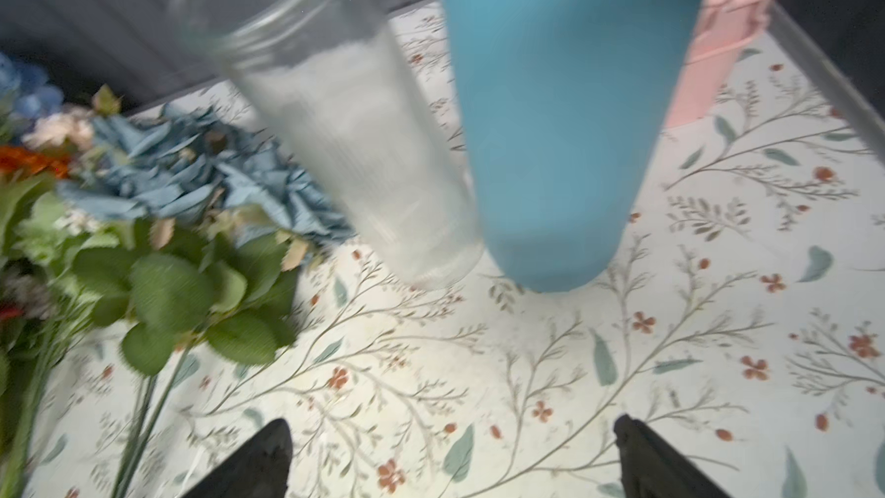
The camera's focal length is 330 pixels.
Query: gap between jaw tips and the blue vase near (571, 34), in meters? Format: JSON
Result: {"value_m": 0.104}
